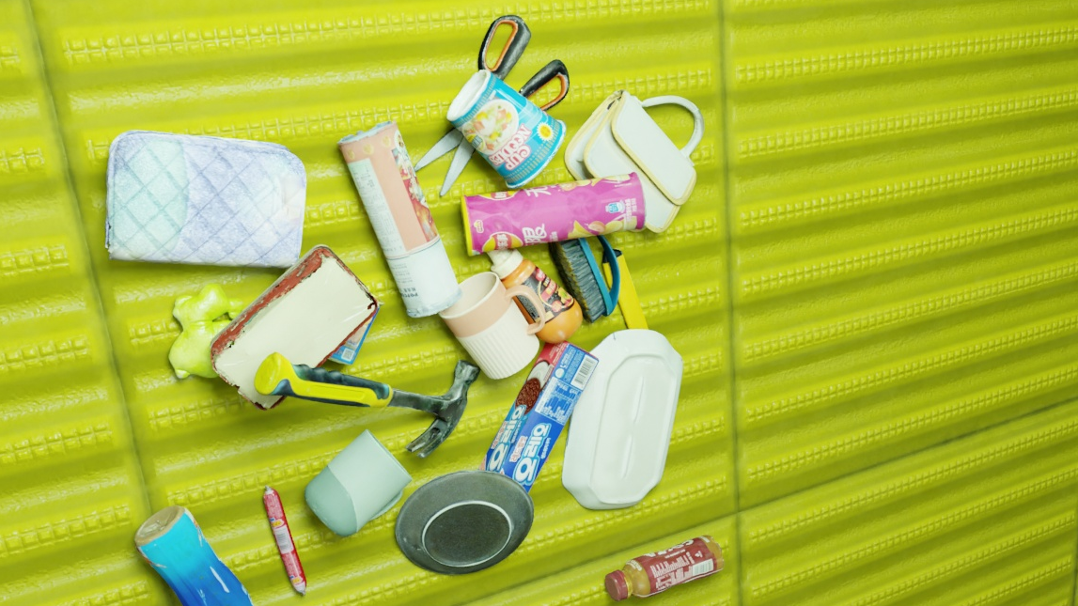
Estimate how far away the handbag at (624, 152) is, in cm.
109.2
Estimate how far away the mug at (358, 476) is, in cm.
103.0
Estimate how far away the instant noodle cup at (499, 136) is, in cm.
97.5
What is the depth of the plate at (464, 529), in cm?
108.9
